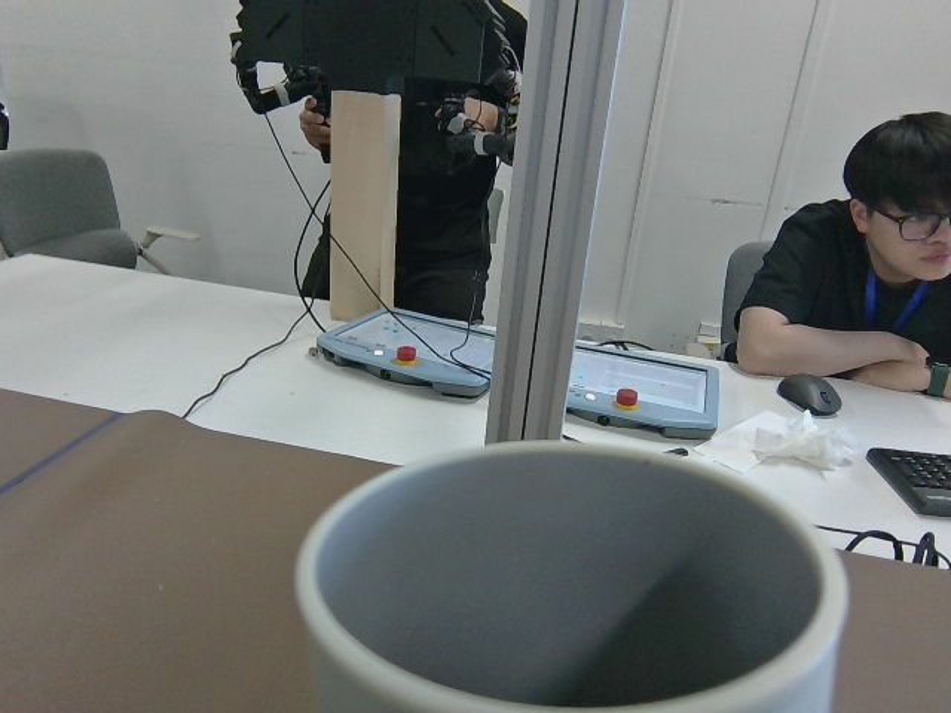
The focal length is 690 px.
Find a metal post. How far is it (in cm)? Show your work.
Position in the image: (544, 223)
Opposite edges: (508, 216), (592, 226)
Size in pixels = sqrt((592 - 508)^2 + (226 - 216)^2) = 85 px
Real size: about 6.0 cm
Distance from the camera = focal length * real size / size in pixels = 690 * 6.0 / 85 = 48.7 cm
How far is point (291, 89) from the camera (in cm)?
112.4
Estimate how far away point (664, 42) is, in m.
2.134
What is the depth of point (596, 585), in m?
0.150
